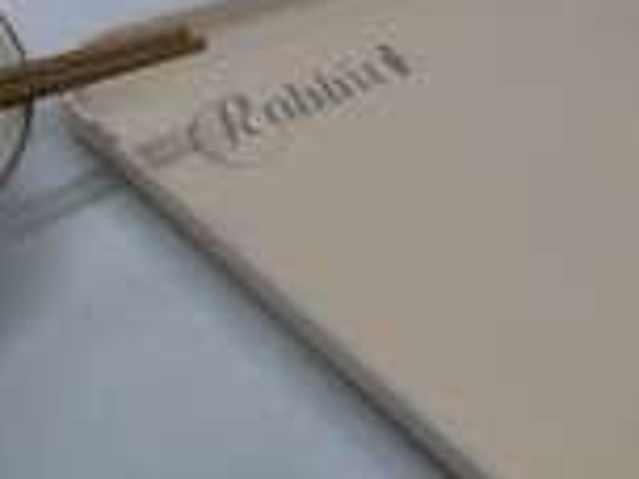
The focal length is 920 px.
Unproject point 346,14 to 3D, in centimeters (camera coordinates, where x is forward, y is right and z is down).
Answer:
(34.6, 1.0, -8.6)

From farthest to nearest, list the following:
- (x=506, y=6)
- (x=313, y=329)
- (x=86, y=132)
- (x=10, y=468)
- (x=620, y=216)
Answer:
(x=506, y=6)
(x=620, y=216)
(x=86, y=132)
(x=313, y=329)
(x=10, y=468)

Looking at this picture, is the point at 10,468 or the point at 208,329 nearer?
the point at 10,468

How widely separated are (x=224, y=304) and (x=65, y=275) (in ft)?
0.132

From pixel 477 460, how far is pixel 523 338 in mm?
53

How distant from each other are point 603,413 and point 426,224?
0.237ft

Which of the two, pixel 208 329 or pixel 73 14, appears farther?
pixel 73 14

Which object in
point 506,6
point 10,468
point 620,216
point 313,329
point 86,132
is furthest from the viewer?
point 506,6

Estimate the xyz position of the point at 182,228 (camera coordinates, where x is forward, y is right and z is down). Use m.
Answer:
(0.245, -0.037, -0.003)

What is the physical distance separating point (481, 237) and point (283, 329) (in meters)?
0.073

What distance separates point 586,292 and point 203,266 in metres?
0.108

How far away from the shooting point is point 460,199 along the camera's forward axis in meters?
0.280

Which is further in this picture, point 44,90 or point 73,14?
point 73,14

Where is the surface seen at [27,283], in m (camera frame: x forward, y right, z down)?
(0.219, -0.071, 0.011)

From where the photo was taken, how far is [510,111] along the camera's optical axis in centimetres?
32.2

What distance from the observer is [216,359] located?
216 millimetres

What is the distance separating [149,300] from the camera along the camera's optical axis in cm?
22.4

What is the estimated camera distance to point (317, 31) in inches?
13.13

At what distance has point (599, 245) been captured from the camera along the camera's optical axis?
278mm

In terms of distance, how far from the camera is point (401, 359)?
0.226 m

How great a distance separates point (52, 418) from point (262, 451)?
46 millimetres

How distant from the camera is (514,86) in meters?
0.336

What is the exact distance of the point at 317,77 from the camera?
1.023 ft
